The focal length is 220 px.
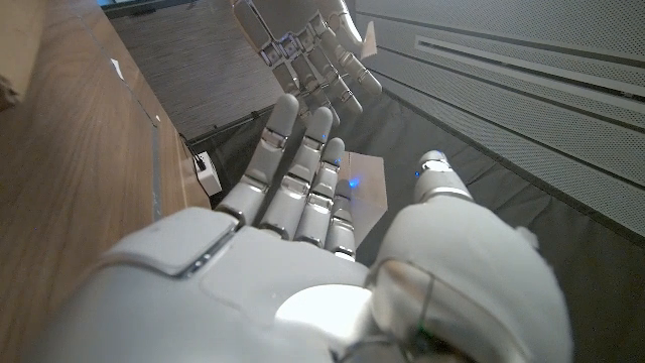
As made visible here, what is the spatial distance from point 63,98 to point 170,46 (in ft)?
5.399

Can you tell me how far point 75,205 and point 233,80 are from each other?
1.760m

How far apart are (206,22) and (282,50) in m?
1.731

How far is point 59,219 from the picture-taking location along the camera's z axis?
6.56 inches

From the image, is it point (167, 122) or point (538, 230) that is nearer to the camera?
point (538, 230)

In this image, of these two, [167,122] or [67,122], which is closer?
[67,122]

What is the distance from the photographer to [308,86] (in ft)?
0.926

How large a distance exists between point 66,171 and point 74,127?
0.226 ft

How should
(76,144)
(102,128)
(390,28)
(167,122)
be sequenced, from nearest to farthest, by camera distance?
(76,144) < (102,128) < (167,122) < (390,28)

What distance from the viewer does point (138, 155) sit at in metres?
0.353

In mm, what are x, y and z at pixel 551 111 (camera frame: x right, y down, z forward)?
(1003, -321, 997)

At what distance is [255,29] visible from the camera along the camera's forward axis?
24.1cm

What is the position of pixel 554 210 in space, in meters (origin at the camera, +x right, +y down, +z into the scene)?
(0.584, 0.049, 0.572)

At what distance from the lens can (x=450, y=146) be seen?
0.752m

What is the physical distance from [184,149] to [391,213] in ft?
2.215

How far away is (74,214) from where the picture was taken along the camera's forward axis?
0.596ft

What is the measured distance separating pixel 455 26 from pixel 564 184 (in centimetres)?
90.7

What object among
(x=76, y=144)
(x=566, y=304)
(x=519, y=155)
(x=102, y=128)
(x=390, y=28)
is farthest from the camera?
(x=390, y=28)

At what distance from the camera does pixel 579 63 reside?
0.875m

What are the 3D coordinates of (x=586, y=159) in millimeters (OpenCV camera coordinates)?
(1122, -118, 968)

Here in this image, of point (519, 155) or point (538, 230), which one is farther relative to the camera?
point (519, 155)

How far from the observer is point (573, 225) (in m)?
0.544

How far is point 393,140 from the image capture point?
798 mm
